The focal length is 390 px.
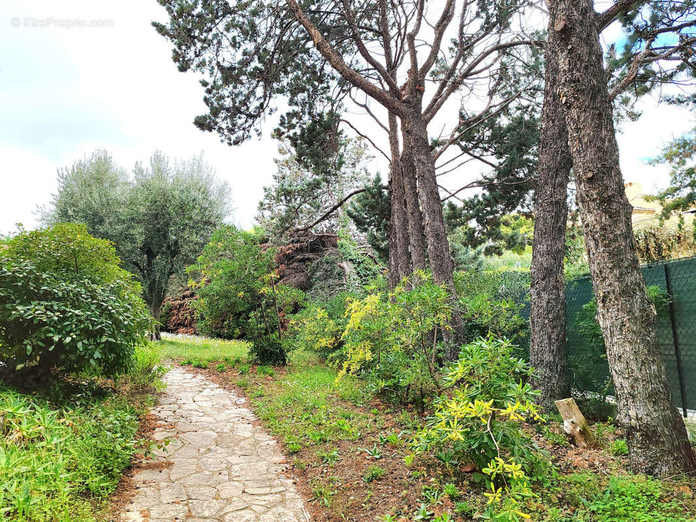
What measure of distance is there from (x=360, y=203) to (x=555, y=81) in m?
6.94

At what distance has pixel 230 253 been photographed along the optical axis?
29.3 ft

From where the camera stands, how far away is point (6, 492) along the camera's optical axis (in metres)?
2.52

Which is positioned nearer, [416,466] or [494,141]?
[416,466]

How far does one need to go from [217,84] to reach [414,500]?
26.2 ft

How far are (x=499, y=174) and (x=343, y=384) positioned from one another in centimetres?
626

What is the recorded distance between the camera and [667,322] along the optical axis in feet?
16.0

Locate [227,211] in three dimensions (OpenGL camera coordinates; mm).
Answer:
(-5108, 2118, -16547)

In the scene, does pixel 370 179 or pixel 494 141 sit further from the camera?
pixel 370 179

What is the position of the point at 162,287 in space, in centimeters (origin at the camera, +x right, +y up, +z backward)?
(-676, -96, -1420)

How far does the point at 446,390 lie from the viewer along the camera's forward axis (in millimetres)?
5164

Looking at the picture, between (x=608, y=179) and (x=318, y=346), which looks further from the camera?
(x=318, y=346)

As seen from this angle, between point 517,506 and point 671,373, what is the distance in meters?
3.72

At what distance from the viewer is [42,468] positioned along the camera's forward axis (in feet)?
9.16

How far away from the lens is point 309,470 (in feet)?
12.7

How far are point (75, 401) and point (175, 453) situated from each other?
1.22m

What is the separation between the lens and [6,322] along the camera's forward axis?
3.98 meters

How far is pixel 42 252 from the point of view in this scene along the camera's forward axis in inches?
175

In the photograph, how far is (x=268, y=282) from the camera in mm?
8977

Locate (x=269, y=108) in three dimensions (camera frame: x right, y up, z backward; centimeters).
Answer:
(-175, 343, -877)

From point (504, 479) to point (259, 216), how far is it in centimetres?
1435

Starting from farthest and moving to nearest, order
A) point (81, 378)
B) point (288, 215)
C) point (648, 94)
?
point (288, 215), point (648, 94), point (81, 378)

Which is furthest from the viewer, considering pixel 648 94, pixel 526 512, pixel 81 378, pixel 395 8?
pixel 395 8
